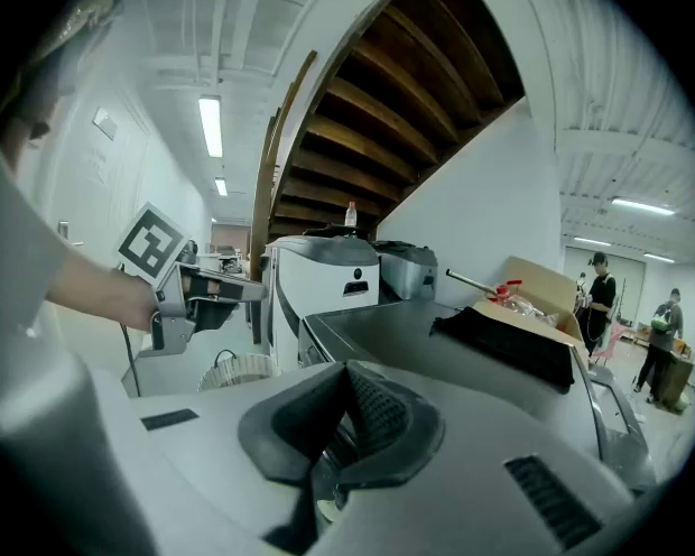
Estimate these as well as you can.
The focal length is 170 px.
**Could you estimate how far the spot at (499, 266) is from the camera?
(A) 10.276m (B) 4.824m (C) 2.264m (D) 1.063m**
(D) 1.063m

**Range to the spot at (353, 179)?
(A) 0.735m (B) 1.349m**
(B) 1.349m

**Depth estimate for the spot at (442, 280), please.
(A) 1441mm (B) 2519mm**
(A) 1441mm

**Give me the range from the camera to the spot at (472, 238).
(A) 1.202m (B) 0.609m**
(A) 1.202m

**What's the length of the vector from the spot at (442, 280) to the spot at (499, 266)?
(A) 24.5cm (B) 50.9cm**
(B) 50.9cm

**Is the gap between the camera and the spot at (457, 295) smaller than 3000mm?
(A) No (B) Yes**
(B) Yes

